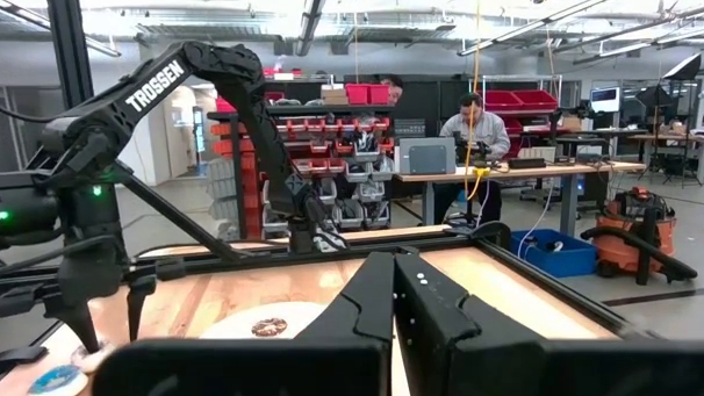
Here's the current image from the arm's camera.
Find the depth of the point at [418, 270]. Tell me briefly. The point at [418, 270] sits 9 centimeters from the camera.
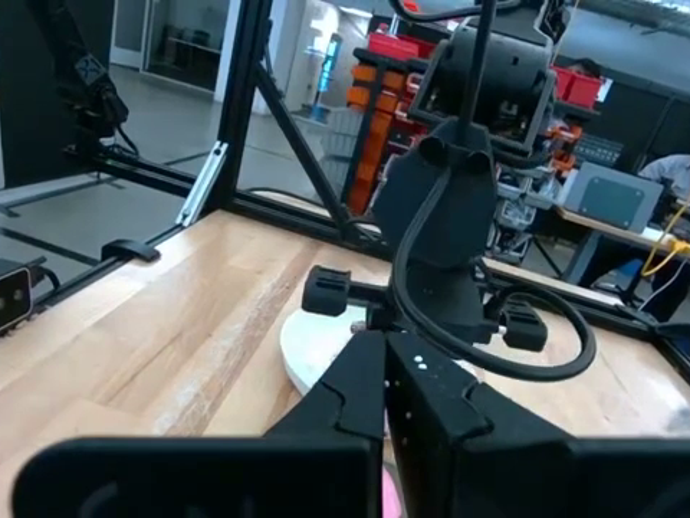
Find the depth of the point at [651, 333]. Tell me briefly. The point at [651, 333] sits 71 centimeters from the camera.
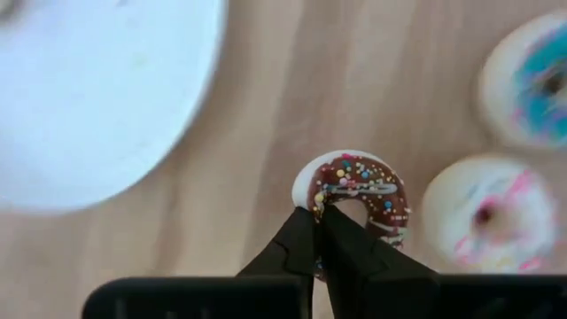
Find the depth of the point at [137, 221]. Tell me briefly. The point at [137, 221] sits 17 centimeters from the camera.
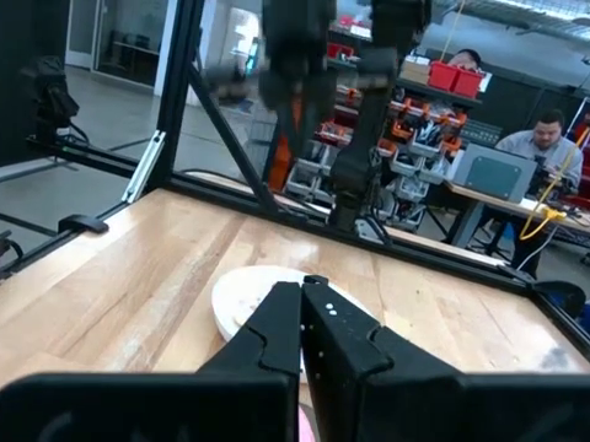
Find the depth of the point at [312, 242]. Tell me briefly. The point at [312, 242] sits 70 centimeters from the camera.
